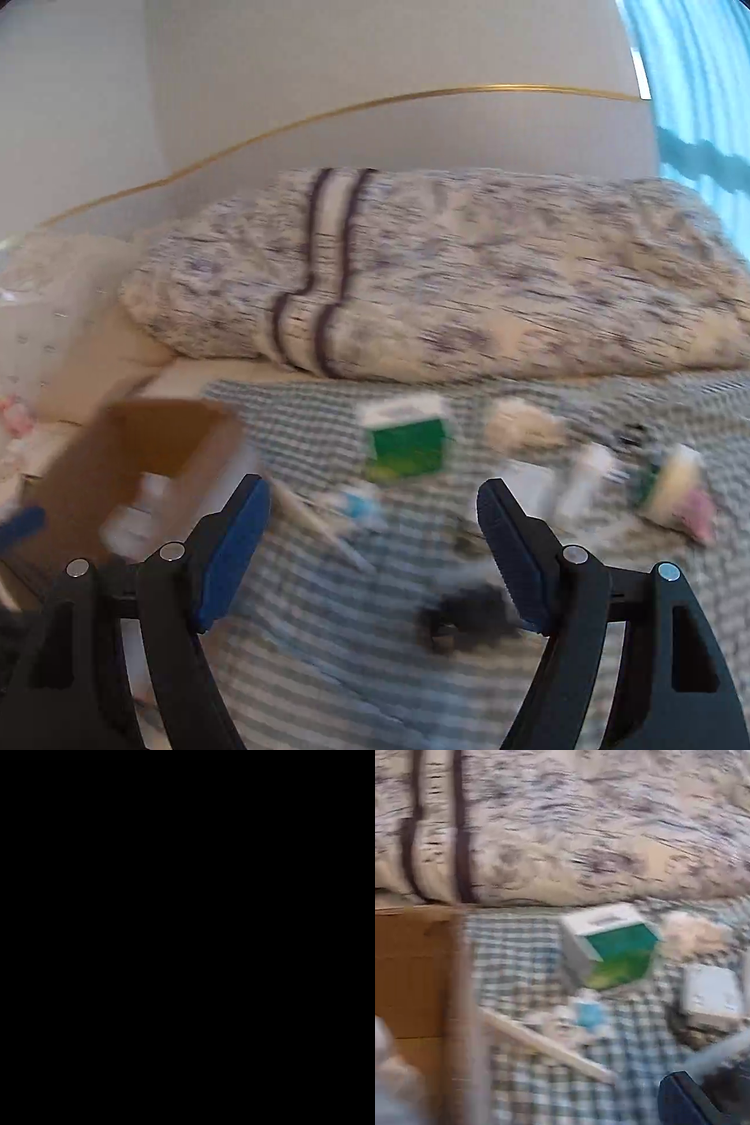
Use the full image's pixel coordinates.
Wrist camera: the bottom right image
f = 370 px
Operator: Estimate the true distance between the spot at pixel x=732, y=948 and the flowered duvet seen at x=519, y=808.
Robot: About 0.463 meters.
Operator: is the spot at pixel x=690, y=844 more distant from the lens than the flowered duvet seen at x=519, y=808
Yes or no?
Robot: No.
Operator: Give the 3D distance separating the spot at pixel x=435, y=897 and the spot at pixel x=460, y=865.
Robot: About 0.071 meters.
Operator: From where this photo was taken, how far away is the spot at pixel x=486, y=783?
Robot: About 0.712 meters.
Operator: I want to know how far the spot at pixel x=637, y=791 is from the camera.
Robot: About 0.699 meters.
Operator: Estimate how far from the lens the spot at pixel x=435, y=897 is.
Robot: About 0.556 meters.
